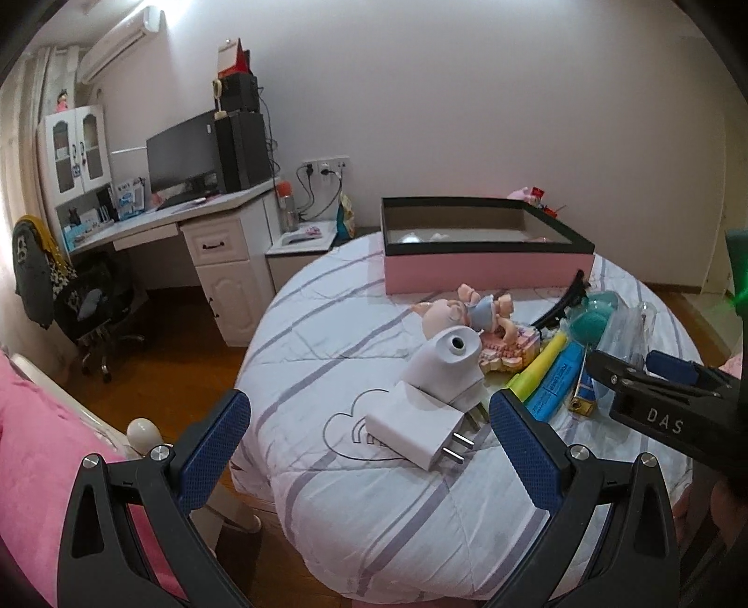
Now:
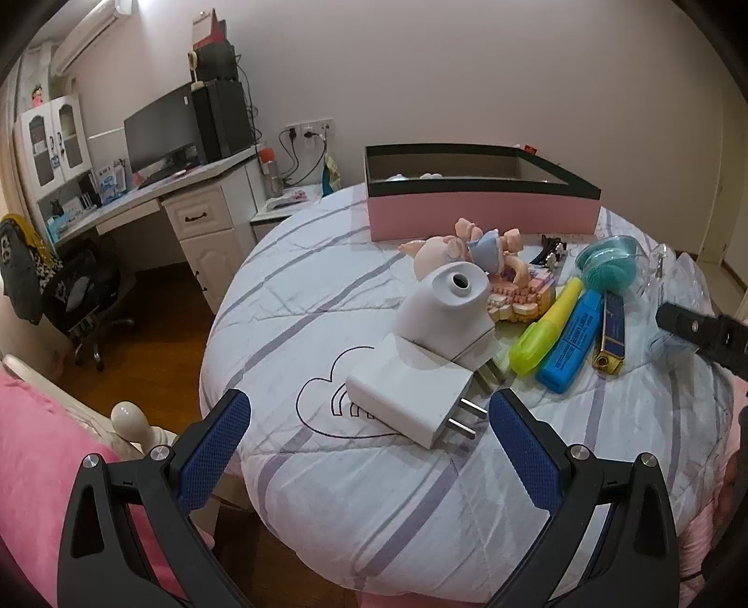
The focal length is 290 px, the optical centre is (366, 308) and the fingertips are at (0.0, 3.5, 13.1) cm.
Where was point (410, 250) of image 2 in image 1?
[419, 310]
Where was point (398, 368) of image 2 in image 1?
[406, 408]
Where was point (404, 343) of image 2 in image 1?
[411, 389]
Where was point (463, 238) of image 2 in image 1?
[463, 301]
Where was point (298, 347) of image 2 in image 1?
[324, 387]
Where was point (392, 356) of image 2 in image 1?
[402, 398]
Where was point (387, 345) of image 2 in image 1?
[398, 389]
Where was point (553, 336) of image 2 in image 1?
[532, 385]
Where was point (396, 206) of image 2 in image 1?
[409, 265]
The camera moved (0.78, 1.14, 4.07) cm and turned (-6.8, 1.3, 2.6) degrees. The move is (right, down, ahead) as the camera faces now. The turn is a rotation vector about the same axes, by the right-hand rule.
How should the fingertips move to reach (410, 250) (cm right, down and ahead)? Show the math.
In image 1: (419, 310)
Lens distortion: too large to triangulate
Estimated depth ≈ 19.0 cm
Right of the camera = (x − centre x) × depth / focal length = (410 − 366) × 19.0 / 290 = 2.9 cm
Down from the camera = (y − centre y) × depth / focal length = (250 − 308) × 19.0 / 290 = -3.8 cm
From the fingertips = (right, down, depth) − fingertips = (2.9, -3.8, 19.0) − (0.0, 3.5, 13.1) = (2.9, -7.3, 5.9) cm
Between the fingers? no
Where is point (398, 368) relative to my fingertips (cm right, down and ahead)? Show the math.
In image 1: (406, 408)
Lens distortion: small
Corrected for the turn = (406, 408) rotated by (6.8, -1.3, -2.6) degrees = (402, 369)
Parallax in x = 402 − 398 = 4 px, too small to triangulate
Estimated depth ≈ 13.0 cm
Right of the camera = (x − centre x) × depth / focal length = (398 − 366) × 13.0 / 290 = 1.4 cm
Down from the camera = (y − centre y) × depth / focal length = (368 − 308) × 13.0 / 290 = 2.7 cm
From the fingertips = (right, down, depth) − fingertips = (1.4, 2.7, 13.0) − (0.0, 3.5, 13.1) = (1.4, -0.8, -0.1) cm
Between the fingers? yes
